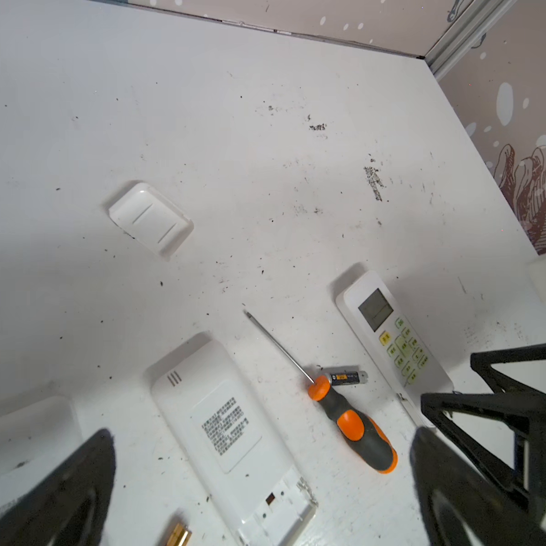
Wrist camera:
Prompt: For a person standing where the camera is and facing the same way, which hand, right or left, is farther from the loose white battery cover at (x=152, y=219)?
Response: right

Prompt: Which way should a virtual pan shift the view, left or right, so that the loose white battery cover at (x=152, y=219) drifts toward the centre?
Response: left

